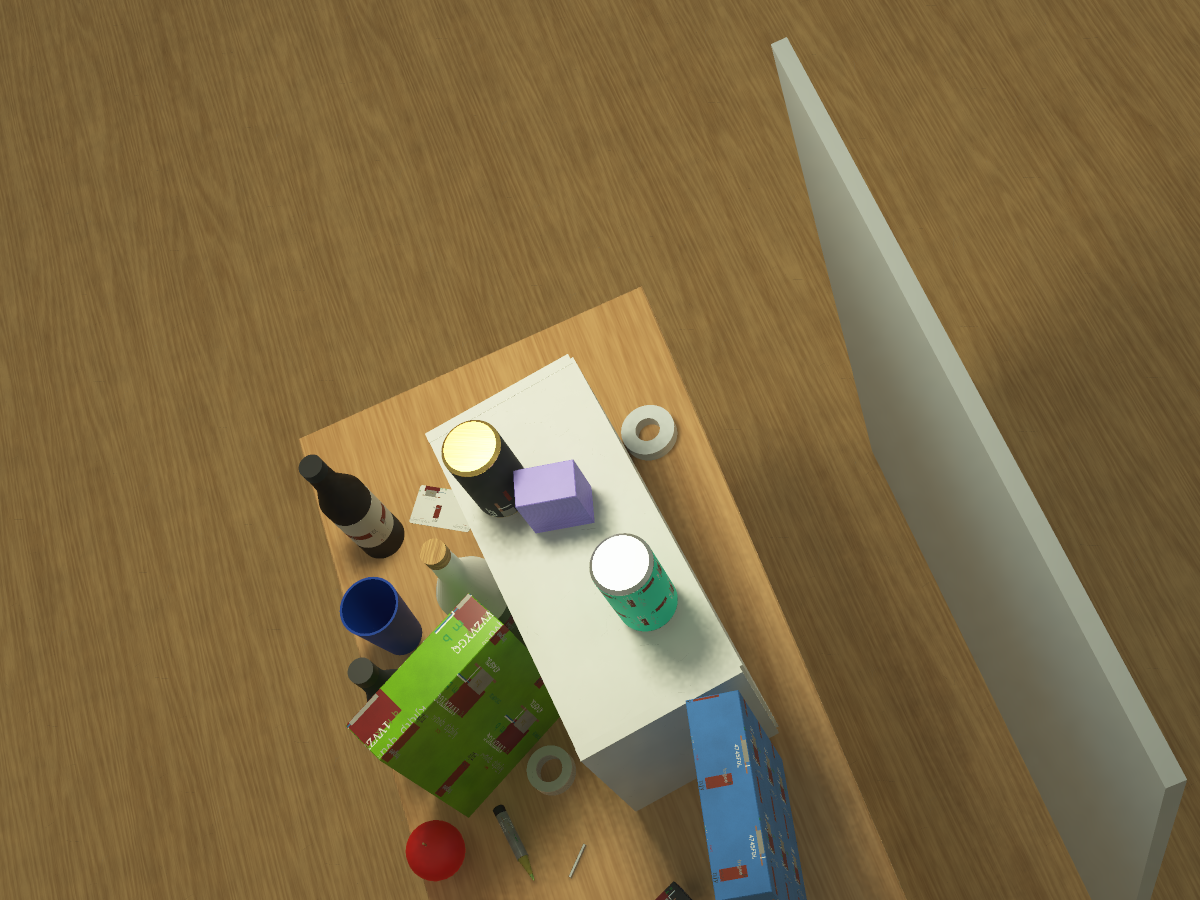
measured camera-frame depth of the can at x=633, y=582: 1.57 m
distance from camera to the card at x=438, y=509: 2.08 m
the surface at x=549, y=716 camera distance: 1.90 m
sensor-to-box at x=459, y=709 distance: 1.72 m
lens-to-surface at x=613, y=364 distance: 2.11 m
